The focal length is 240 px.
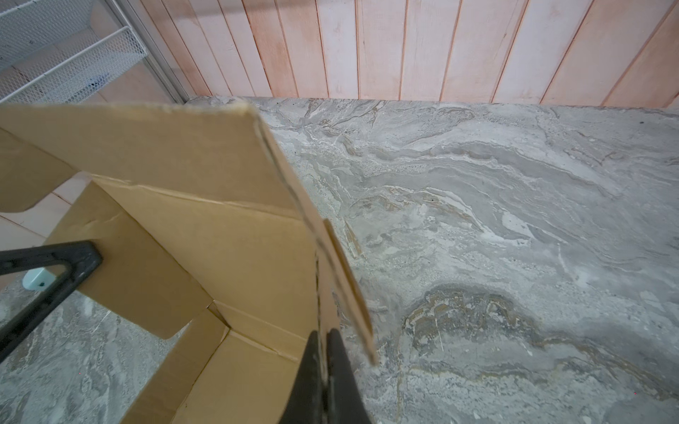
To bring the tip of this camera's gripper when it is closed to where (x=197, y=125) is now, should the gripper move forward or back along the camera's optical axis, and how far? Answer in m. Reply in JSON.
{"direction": "back", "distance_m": 0.038}

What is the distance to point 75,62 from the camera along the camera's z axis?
0.39 metres

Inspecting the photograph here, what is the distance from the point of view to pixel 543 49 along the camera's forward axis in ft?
1.08

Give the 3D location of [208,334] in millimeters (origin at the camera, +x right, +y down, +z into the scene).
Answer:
(-119, 119, 241)

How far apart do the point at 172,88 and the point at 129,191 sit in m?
0.62

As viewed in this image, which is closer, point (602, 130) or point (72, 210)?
point (72, 210)

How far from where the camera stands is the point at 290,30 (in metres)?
0.44

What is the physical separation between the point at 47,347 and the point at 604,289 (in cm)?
63.4

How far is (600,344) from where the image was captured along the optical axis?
201 mm

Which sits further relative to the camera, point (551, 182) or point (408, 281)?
point (551, 182)

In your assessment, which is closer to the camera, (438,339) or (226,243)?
(226,243)

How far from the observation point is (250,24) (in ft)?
1.50

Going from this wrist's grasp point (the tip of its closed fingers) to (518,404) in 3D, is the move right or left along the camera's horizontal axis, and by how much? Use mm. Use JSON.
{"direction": "right", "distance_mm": 156}

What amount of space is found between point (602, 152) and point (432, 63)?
254mm

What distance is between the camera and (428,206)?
0.31 meters

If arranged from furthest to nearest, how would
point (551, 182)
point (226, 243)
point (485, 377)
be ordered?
point (551, 182), point (485, 377), point (226, 243)

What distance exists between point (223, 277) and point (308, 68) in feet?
1.47

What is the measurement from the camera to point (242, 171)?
0.222 ft

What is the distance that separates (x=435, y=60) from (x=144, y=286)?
1.548 ft

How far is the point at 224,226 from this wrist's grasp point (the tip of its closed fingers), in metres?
0.07

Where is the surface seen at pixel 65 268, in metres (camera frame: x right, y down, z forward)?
(-0.149, 0.032, 0.136)

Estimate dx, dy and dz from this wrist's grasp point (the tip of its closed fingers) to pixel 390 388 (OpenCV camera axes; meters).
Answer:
(0.058, 0.100, 0.118)

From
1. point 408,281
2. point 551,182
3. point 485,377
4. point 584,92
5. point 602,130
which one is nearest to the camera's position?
point 485,377

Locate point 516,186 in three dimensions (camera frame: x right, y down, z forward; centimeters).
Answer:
(24.2, -2.7, 29.9)

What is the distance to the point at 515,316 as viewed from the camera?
0.22m

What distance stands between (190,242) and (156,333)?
9.9 centimetres

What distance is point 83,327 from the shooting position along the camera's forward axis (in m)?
0.31
